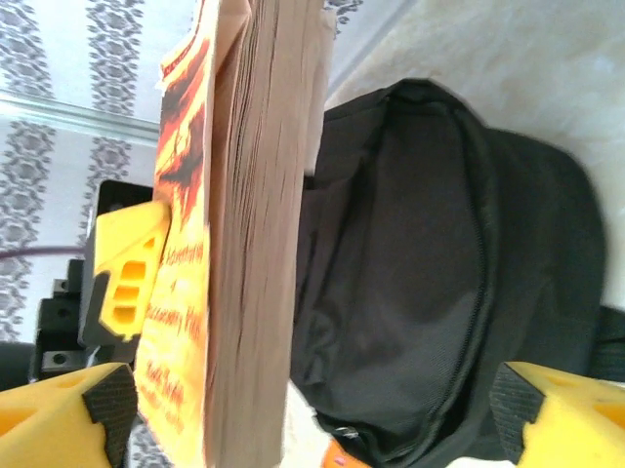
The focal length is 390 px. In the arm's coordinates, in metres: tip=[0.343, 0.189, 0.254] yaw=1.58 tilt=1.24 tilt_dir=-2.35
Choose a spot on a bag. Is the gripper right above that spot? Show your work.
Bag: at (452, 244)
Going straight down, the gripper lands at: (616, 367)
Error right in the picture ~ -0.076 m
Error up in the picture ~ 0.070 m
Picture right, in the arm's axes = (cos(yaw), sin(yaw)) = (cos(1.58), sin(1.58)) = (-0.009, 1.000)
Picture up, in the arm's axes = (-sin(yaw), cos(yaw)) = (-1.000, -0.009)
Move = error right * picture right + error up * picture up = -0.076 * (-0.009, 1.000) + 0.070 * (-1.000, -0.009) = (-0.069, -0.077) m
New position = tip + move = (0.343, 0.189) + (-0.069, -0.077) = (0.274, 0.112) m
Length of the move = sqrt((-0.069)**2 + (-0.077)**2) = 0.103 m
Lined up (within 0.02 m)? 0.103 >= 0.02, so no
